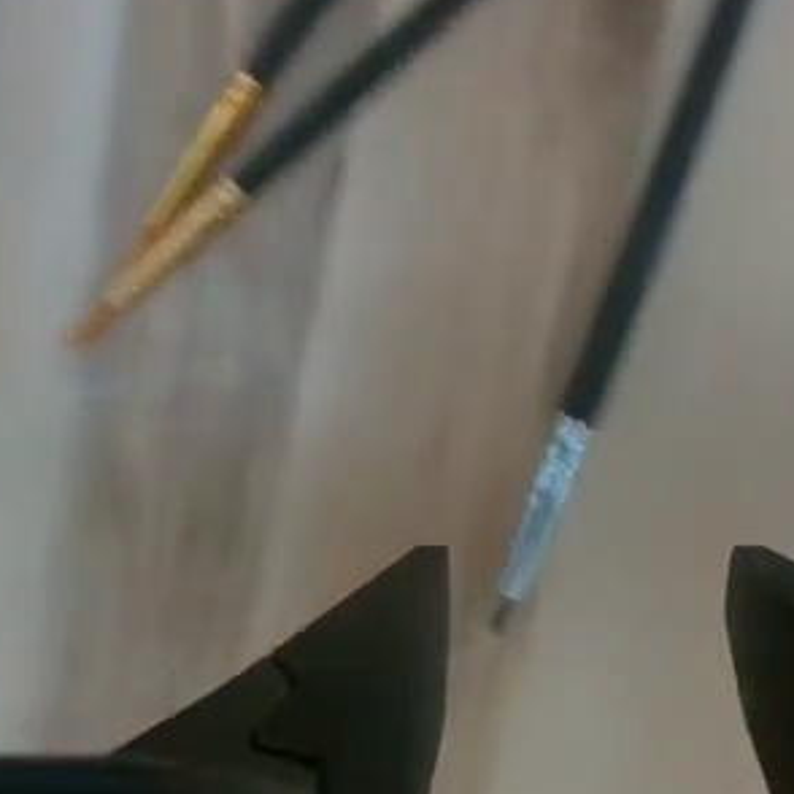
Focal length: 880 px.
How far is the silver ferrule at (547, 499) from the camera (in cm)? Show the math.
Actual size ≈ 3.2 cm
Edges: (507, 606), (577, 419)
Apparent size = √((577 - 507)² + (606 - 419)²) = 200 px
Distance from the camera = focal length · actual size / apparent size = 880 · 3.2 / 200 = 14.1 cm
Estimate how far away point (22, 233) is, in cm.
13.2
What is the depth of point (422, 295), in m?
0.136
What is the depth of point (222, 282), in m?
0.134
